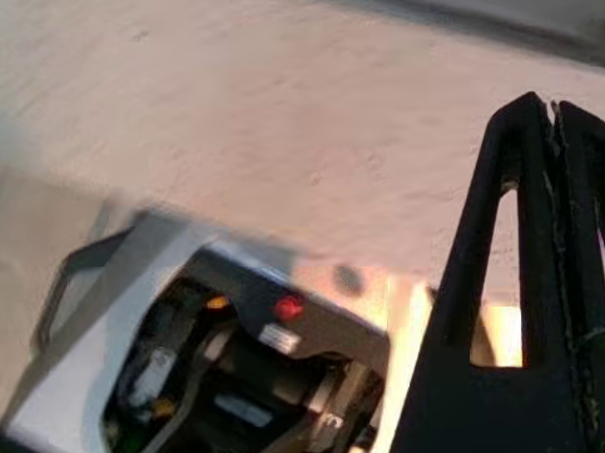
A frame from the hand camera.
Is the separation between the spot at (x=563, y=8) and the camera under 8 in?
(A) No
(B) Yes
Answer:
(A)
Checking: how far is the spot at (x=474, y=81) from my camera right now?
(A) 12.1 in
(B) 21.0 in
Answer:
(A)
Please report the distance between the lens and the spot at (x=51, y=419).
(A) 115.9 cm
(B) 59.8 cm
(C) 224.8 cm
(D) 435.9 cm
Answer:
(A)
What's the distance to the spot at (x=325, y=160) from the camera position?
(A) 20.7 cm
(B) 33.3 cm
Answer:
(B)
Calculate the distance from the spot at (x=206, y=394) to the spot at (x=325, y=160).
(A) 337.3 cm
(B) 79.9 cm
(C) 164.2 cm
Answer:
(B)
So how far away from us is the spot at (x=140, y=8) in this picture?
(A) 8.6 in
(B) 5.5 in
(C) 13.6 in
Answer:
(C)
